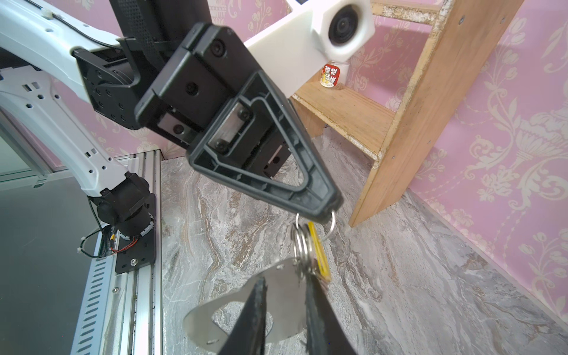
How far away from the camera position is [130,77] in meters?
0.185

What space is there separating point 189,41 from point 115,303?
18.88 inches

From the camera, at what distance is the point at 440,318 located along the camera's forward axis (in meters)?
0.391

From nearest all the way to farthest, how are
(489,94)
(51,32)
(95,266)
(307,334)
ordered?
(307,334)
(51,32)
(95,266)
(489,94)

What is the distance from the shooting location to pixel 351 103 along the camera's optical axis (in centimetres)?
56.2

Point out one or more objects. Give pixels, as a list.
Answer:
- flat grey keyring fob [283,292]

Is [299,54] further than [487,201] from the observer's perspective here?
No

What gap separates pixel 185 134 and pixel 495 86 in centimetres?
62.4

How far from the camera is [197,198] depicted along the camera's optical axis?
1.844ft

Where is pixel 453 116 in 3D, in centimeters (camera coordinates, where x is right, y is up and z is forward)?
(43.4, 13.7, 51.3)

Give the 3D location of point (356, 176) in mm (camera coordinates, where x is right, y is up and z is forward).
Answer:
(241, -11, 677)

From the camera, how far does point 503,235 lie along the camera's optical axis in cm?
47.6

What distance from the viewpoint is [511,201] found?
1.473 feet

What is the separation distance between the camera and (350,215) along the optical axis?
0.555m

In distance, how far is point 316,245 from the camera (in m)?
0.087

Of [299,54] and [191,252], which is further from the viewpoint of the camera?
[191,252]

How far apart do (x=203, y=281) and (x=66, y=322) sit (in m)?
0.226

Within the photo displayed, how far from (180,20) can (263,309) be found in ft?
0.592
